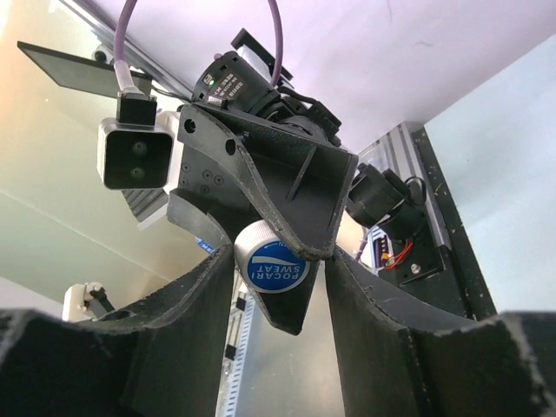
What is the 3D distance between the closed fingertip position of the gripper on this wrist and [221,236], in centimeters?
4.8

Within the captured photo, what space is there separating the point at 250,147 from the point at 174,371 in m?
0.137

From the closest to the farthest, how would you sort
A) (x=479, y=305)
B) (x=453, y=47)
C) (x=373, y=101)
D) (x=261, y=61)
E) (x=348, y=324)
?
(x=348, y=324), (x=479, y=305), (x=261, y=61), (x=453, y=47), (x=373, y=101)

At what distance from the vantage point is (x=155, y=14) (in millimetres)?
671

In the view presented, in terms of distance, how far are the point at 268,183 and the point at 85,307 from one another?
1.164m

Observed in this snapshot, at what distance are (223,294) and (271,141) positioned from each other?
0.097 metres

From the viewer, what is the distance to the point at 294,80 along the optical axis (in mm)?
738

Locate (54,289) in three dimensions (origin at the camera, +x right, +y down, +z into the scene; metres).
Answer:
(-1.107, 0.385, 1.633)

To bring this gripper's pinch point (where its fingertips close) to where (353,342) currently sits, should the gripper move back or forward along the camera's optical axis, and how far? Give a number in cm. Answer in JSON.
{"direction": "back", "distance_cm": 6.2}

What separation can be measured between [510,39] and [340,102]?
331 mm

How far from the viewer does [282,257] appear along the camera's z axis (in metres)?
0.135

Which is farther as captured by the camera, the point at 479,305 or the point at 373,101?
the point at 373,101

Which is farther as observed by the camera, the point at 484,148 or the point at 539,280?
the point at 484,148

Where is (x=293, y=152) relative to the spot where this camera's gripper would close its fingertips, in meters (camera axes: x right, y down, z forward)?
(0.007, -0.048, 0.033)

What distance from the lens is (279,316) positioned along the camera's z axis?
13.8 cm

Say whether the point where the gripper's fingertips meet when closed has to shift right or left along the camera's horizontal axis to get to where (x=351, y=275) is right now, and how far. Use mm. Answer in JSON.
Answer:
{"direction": "right", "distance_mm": 22}

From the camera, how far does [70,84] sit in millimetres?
679

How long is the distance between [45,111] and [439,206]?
3.861 feet

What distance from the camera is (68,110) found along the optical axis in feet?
3.479

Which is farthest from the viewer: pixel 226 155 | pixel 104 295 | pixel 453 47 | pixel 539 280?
pixel 104 295

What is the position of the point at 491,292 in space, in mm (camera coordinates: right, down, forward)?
(255, 100, 409)

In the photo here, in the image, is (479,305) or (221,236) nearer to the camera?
(221,236)

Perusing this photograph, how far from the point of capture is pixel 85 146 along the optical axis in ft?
3.782

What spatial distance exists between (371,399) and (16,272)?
195.5cm

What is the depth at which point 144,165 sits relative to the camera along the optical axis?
0.724ft

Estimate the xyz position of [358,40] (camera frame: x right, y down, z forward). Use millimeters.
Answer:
(150, -335, 663)

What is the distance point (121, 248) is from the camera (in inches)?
57.16
